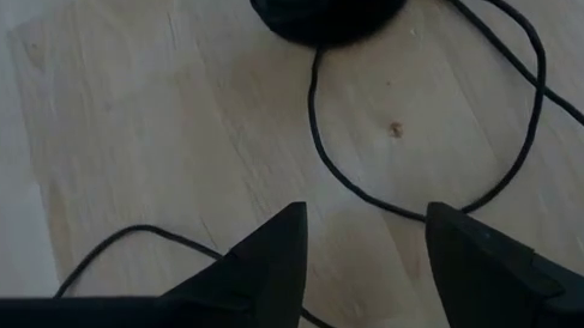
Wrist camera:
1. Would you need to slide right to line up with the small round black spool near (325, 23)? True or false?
false
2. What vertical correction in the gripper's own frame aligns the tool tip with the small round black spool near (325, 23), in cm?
4.9 cm up
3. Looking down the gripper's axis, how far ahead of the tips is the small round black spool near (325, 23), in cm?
6.1 cm
